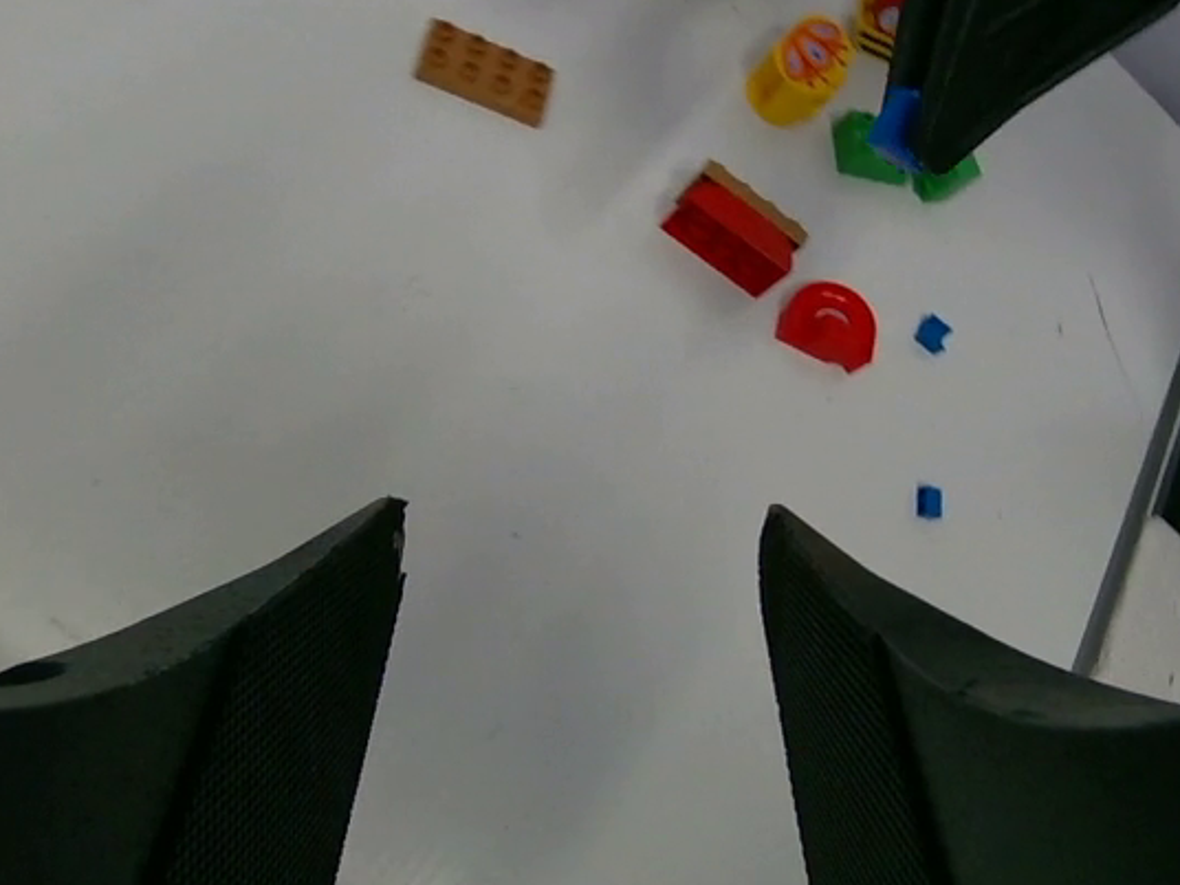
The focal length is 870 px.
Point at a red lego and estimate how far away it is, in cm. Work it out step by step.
Location: (714, 223)
Endpoints: (684, 192), (787, 273)
Apparent size = √((787 − 684)² + (273 − 192)²) = 131 px
Physical size ≈ 6.4 cm
Depth = focal length × physical size ÷ apparent size = 870 × 6.4 ÷ 131 = 42.5 cm
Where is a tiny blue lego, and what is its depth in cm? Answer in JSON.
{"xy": [930, 498], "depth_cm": 44.5}
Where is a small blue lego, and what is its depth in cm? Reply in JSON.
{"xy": [934, 329], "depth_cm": 48.3}
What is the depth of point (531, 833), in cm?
32.5
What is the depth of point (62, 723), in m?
0.059
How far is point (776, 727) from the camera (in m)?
0.378
